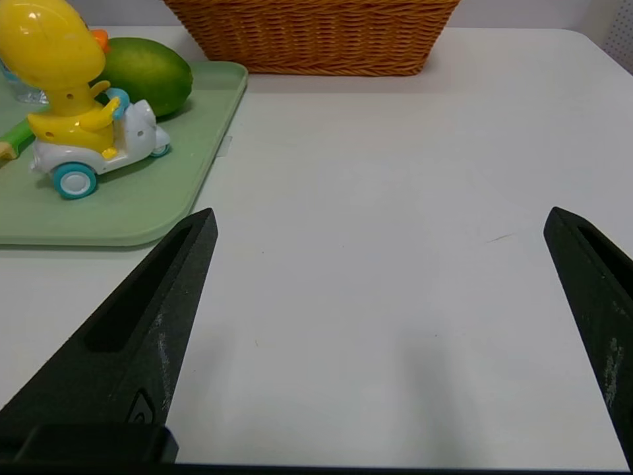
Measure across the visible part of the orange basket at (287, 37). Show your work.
Physical span ≈ 24.0 cm
Opposite edges: (193, 37), (436, 37)
Span in the image = 436 - 193 = 243 px
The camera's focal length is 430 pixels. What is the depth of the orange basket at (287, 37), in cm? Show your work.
Depth = focal length · physical span / span in the image = 430 · 24.0 / 243 = 42.5 cm
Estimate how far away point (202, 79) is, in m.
0.436
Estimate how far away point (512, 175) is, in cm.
31.5
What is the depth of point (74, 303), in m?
0.220
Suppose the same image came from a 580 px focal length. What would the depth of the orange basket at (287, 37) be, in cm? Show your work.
Depth = focal length · physical span / span in the image = 580 · 24.0 / 243 = 57.3 cm
